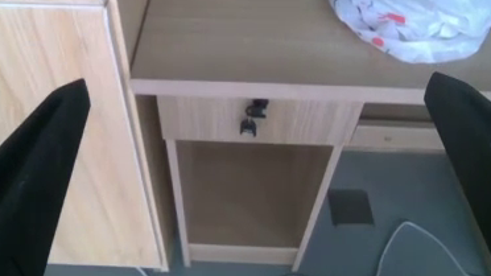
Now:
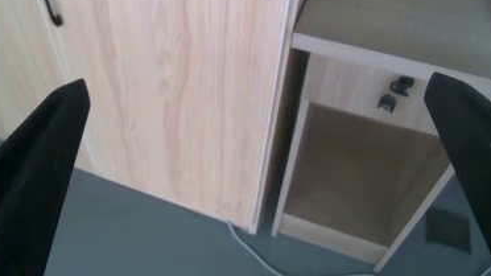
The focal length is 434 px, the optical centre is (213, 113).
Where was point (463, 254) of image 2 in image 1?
[368, 227]
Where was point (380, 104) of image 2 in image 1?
[242, 130]
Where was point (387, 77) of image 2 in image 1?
[241, 103]
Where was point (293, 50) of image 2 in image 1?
[138, 96]
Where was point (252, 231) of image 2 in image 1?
[164, 269]
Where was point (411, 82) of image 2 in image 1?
[264, 103]
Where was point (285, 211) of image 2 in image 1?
[191, 242]
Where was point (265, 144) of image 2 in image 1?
[144, 190]
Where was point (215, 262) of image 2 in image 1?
out of view
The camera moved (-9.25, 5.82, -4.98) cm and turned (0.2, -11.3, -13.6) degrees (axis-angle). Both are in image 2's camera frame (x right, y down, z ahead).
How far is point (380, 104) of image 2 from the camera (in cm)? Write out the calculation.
Same point in image 1: (242, 130)
Lens distortion: small
Without the rotation = (242, 130) rotated by (-0.2, 11.3, 13.6) degrees = (324, 149)
Disparity in x = 324 − 380 = -56 px
Pixels from centre = 324 − 213 = 111 px
Depth = (focal length × move right − pixels from centre × move ahead) ÷ disparity = (434 × (-9.25) − 111 × (-4.98)) ÷ (-56) = (-4014.5 − (-552.78)) ÷ (-56) = -3461.72 ÷ (-56) = 61.8 cm
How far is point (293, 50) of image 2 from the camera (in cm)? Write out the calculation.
Same point in image 1: (138, 96)
Lens distortion: small
Without the rotation = (138, 96) rotated by (-0.2, 11.3, 13.6) degrees = (229, 91)
Disparity in x = 229 − 293 = -64 px
Pixels from centre = 229 − 213 = 16 px
Depth = (focal length × move right − pixels from centre × move ahead) ÷ disparity = (434 × (-9.25) − 16 × (-4.98)) ÷ (-64) = (-4014.5 − (-79.68)) ÷ (-64) = -3934.82 ÷ (-64) = 61.5 cm
